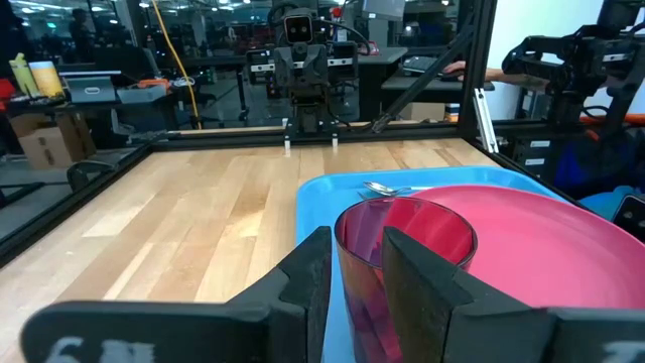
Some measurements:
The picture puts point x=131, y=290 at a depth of 33 cm.
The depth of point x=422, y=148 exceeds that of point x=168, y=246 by 32 cm.
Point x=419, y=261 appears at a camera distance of 8 cm.
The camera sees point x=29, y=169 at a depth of 285 cm.
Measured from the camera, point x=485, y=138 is 72 cm away.
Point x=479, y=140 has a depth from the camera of 76 cm.
